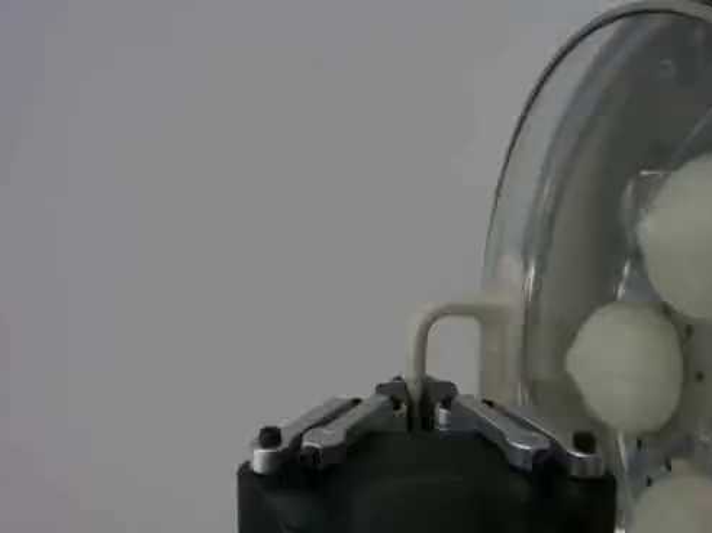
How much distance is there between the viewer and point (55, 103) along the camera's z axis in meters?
0.483

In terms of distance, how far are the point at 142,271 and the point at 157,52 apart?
8.47 inches

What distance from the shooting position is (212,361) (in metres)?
0.523

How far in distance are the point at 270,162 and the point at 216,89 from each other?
0.086 metres

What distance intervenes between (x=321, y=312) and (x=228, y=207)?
14.2 cm

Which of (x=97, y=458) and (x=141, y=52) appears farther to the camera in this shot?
(x=97, y=458)

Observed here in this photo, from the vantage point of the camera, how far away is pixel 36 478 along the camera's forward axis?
0.551m

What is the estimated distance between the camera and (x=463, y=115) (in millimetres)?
465

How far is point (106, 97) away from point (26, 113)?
0.079 m

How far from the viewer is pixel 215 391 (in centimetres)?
53.1

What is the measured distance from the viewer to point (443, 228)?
48.9cm

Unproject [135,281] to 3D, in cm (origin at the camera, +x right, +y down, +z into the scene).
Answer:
(-22.6, 1.6, 50.8)

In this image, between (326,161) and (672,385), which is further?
(326,161)

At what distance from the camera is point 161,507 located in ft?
1.832

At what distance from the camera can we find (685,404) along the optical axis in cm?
24.2

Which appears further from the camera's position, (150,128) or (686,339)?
(150,128)

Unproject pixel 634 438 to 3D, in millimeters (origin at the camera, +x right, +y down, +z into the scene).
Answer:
(167, 103, 274)

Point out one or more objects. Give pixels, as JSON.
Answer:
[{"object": "cover", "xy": [538, 217]}, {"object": "handle", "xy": [457, 309]}]
